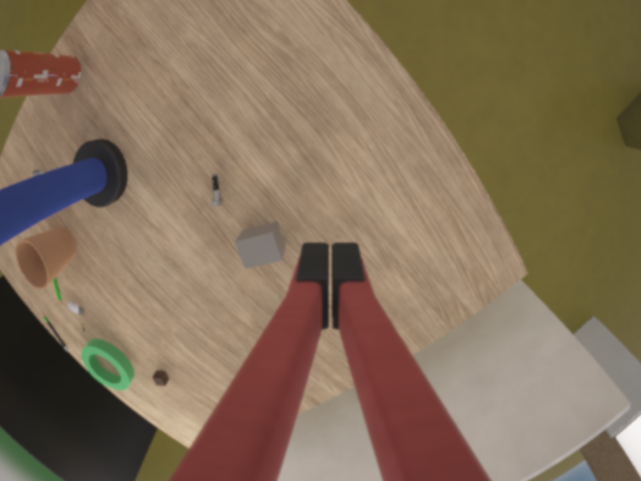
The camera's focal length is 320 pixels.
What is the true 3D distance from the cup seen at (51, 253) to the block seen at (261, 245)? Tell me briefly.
Just about 31.0 centimeters.
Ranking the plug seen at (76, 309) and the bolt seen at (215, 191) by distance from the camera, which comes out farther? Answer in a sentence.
It's the plug.
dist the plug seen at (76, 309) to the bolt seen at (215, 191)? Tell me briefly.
Looks like 36.5 centimeters.
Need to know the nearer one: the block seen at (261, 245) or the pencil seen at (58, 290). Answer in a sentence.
It's the block.
